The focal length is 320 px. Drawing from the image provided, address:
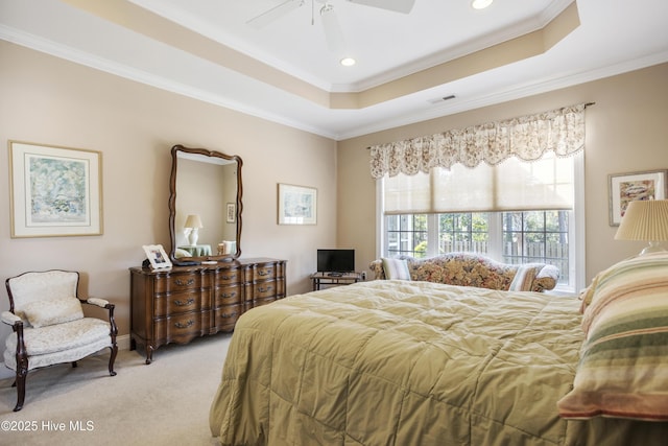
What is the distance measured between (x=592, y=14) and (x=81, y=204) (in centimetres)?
462

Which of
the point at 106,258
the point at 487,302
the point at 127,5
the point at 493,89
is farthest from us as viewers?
the point at 493,89

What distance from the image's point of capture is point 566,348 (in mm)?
1230

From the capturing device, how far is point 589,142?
3.37 meters

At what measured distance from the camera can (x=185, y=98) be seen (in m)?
3.78

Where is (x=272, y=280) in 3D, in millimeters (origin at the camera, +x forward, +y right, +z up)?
(4090, -776, -729)

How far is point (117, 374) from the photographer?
279 cm

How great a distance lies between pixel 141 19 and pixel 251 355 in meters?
2.87

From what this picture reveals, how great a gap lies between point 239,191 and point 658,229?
401 cm

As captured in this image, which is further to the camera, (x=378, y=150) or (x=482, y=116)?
(x=378, y=150)

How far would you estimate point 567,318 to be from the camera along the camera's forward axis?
1.64 metres

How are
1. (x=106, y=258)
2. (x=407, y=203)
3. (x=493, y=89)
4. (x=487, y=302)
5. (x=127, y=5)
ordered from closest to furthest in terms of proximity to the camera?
(x=487, y=302) → (x=127, y=5) → (x=106, y=258) → (x=493, y=89) → (x=407, y=203)

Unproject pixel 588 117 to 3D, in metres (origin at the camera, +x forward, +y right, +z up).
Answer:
(3.38, 2.67, 1.11)

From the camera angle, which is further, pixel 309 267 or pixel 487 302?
pixel 309 267

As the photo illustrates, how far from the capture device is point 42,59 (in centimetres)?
286

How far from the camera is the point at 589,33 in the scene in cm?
269

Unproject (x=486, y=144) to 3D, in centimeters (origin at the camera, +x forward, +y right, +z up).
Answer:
(401, 191, 98)

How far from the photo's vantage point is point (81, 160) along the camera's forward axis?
3.07 meters

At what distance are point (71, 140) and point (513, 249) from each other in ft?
16.0

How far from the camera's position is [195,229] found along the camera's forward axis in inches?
149

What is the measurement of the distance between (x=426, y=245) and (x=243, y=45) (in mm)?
3400

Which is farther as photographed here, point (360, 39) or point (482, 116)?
point (482, 116)

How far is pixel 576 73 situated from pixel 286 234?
399 cm
